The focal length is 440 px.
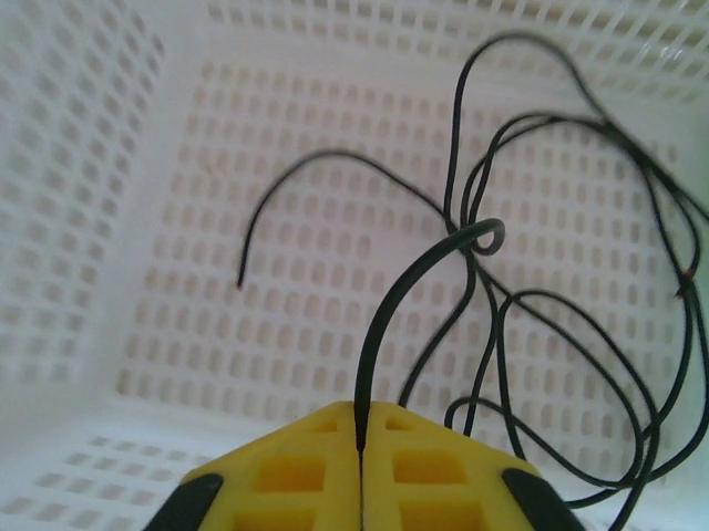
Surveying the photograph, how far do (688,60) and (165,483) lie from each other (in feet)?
0.935

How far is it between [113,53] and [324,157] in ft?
0.328

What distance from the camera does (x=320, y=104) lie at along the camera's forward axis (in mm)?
220

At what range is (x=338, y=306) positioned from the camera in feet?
0.660

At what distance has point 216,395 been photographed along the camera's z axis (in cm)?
19.2

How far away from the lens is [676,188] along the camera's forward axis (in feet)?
0.714

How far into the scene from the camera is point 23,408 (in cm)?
16.4

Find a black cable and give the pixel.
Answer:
(363, 393)

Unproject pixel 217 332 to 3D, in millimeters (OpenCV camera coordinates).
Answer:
(-62, 31, 197)

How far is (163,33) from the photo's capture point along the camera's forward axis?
20.6 cm

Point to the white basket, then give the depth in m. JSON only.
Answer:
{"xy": [166, 243], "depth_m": 0.204}

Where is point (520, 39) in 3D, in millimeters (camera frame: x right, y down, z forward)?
(78, -107, 204)

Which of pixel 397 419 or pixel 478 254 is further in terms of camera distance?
pixel 478 254

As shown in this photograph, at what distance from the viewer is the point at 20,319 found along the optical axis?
15.7cm

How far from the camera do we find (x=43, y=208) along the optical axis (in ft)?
0.531

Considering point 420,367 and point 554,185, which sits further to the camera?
point 554,185

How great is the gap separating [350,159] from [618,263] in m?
0.141

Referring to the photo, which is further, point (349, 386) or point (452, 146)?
point (452, 146)

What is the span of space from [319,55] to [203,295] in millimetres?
133
